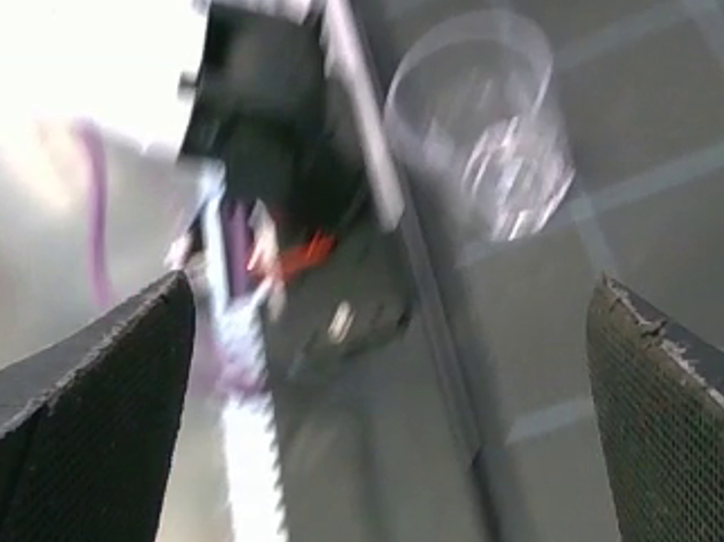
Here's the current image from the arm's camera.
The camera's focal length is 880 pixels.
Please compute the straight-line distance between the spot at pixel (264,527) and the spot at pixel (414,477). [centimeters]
Approximately 8.4cm.

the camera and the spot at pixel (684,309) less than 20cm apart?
No.

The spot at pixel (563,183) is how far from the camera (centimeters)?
It's roughly 47.9cm from the lens.

